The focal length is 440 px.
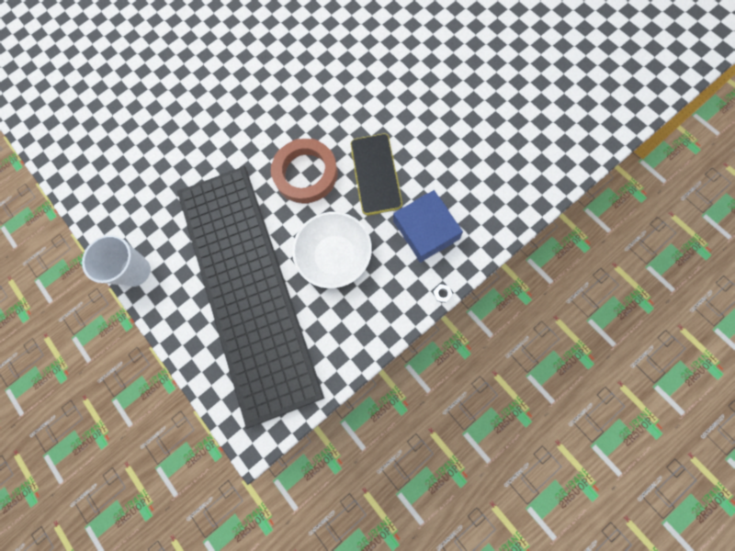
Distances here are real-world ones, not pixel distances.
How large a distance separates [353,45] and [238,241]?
0.445m

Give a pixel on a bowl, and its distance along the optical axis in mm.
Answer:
(332,250), 760 mm

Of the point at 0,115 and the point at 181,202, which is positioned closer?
the point at 181,202

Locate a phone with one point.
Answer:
(376, 174)

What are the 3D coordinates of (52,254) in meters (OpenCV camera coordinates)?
(-1.044, -0.069, 1.474)

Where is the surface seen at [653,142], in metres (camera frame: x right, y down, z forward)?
(0.863, -0.400, 1.339)

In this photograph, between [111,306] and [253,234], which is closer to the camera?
[253,234]

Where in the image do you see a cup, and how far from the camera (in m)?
[113,261], 0.759 m

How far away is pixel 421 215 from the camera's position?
2.378ft

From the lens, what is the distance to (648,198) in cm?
138.3

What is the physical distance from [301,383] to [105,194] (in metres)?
0.512

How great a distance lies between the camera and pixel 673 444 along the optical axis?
3.975 ft

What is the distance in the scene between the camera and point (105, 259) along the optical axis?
2.435 feet

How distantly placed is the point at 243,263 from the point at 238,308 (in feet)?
0.252

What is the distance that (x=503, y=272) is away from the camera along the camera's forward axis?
1.358 metres

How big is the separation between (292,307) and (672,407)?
1.139m

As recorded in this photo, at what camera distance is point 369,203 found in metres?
0.771

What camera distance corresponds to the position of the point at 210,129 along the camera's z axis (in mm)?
838

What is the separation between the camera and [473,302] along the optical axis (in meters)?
1.342
